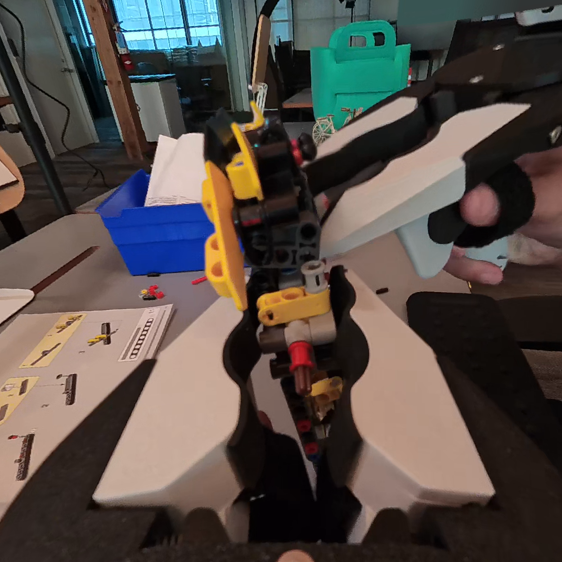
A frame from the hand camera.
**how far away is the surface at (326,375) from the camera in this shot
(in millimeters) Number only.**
120

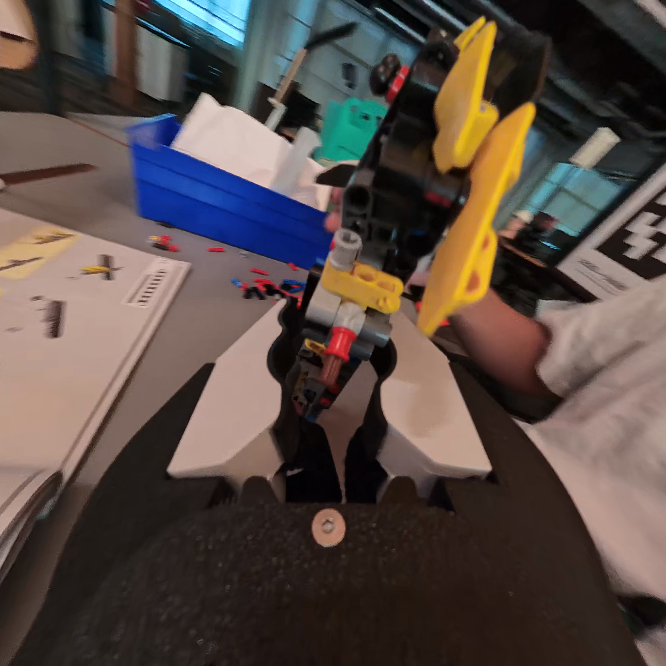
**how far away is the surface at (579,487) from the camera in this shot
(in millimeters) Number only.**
256

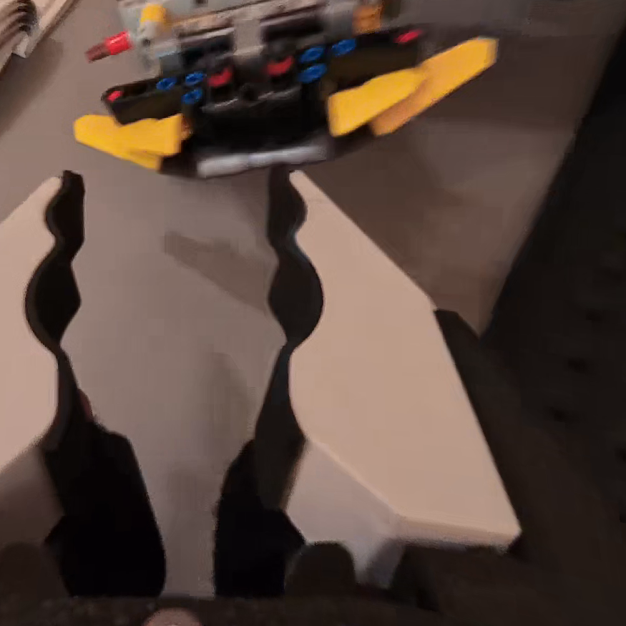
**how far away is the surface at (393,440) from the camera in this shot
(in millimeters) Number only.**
79

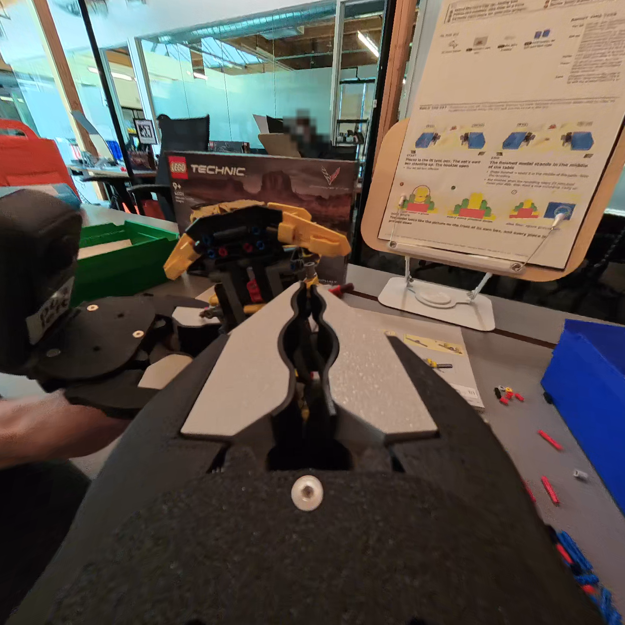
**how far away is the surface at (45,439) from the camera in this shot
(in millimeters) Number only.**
177

